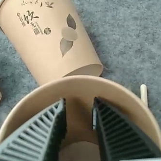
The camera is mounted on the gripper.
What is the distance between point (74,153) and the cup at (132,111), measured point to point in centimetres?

About 7.4 cm.

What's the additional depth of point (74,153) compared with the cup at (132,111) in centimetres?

About 5.3 cm.

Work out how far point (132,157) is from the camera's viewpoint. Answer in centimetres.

About 8.3 cm.

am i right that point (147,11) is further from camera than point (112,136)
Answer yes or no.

Yes.

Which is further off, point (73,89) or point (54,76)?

Point (54,76).

